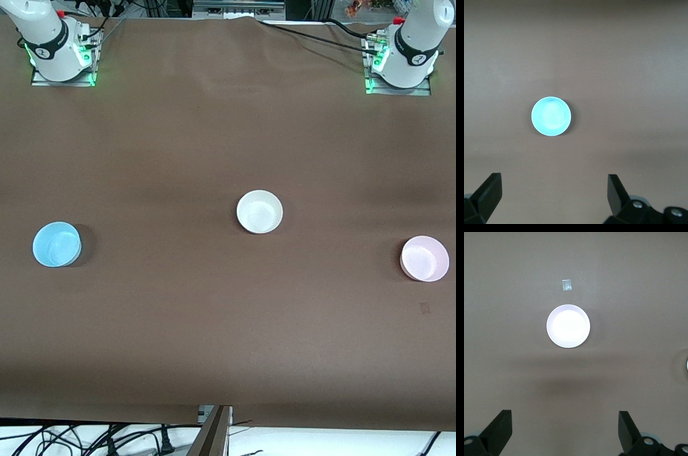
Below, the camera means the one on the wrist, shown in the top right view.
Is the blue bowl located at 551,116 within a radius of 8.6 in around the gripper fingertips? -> No
